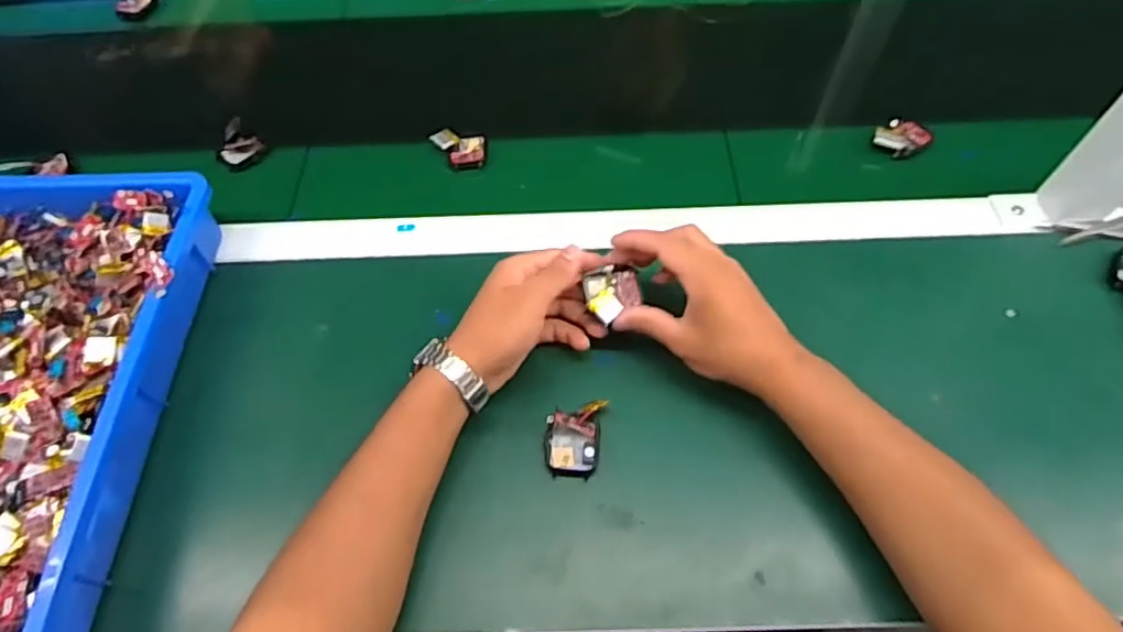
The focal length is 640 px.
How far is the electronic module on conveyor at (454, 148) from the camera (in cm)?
61.9
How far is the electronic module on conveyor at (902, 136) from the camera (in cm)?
61.3
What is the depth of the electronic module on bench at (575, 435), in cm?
46.4
